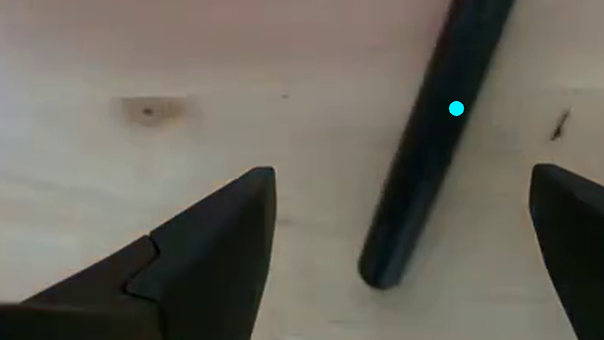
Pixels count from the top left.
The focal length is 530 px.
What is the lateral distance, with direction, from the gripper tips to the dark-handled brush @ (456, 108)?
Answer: Right: 0.9 centimeters
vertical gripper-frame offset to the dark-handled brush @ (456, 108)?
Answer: Up: 1.5 centimeters
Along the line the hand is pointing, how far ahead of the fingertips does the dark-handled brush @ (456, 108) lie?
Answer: 0.9 centimeters
